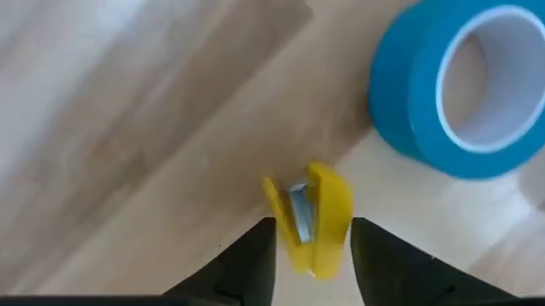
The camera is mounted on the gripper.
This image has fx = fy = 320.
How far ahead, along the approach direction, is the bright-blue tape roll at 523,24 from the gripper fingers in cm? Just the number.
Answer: 0.7
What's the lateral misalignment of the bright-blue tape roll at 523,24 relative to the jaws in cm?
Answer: right by 6.0
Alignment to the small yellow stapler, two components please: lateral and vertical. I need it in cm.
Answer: left by 0.2, up by 1.0
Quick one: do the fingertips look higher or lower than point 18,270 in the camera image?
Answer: higher
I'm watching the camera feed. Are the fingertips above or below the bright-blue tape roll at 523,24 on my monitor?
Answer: below
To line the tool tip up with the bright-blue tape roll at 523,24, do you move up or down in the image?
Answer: up
